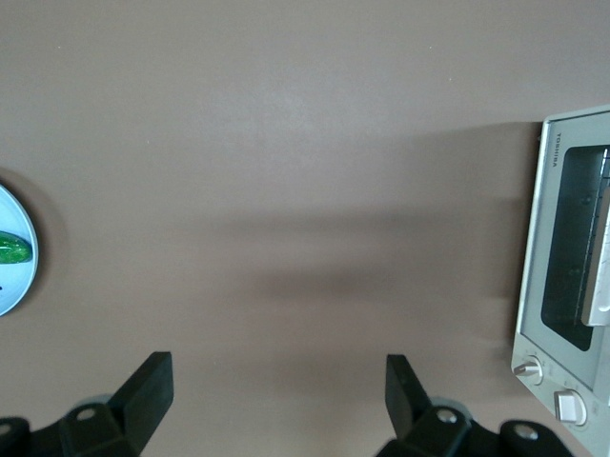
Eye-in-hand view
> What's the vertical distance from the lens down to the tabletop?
The camera is at 20.4 inches.
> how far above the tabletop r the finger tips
The drop is 14.7 inches.
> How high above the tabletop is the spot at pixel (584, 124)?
It's 3.9 inches up.
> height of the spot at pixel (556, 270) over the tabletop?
Its height is 3.1 inches.
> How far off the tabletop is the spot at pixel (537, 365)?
Its height is 3.4 inches.
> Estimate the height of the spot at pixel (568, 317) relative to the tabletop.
It's 4.5 inches up.
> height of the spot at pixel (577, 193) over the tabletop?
Its height is 3.8 inches.
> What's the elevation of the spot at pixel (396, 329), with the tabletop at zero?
Its height is 0.0 inches.
